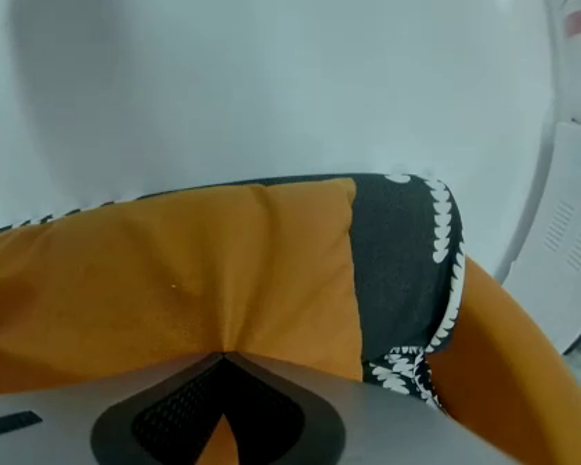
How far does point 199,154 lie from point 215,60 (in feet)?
0.366

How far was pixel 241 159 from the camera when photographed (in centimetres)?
24.7

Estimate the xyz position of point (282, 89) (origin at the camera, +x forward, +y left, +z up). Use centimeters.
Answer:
(22.2, 0.1, 16.5)

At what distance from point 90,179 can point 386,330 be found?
0.472 meters

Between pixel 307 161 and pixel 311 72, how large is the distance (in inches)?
4.19

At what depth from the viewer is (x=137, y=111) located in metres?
0.185

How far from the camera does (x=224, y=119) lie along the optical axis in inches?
8.68

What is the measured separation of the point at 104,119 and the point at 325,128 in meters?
0.277

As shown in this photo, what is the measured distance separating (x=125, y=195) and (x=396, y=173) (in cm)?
38.5

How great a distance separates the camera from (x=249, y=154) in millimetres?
246

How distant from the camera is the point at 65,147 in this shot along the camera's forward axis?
16.6 centimetres

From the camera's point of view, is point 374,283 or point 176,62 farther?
point 374,283

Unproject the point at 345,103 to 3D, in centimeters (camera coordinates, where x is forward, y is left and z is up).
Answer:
(24.6, -7.4, 15.8)

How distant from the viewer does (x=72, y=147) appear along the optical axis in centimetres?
17.0

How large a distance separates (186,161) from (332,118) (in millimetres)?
189

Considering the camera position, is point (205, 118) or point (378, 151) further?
point (378, 151)

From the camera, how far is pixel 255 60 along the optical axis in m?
0.200

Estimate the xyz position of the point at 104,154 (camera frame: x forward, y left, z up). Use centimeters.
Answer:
(19.1, 23.0, 10.9)

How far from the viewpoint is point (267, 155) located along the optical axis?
25.2cm

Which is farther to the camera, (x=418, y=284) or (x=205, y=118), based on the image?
(x=418, y=284)

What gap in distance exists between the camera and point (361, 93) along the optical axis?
0.245 m
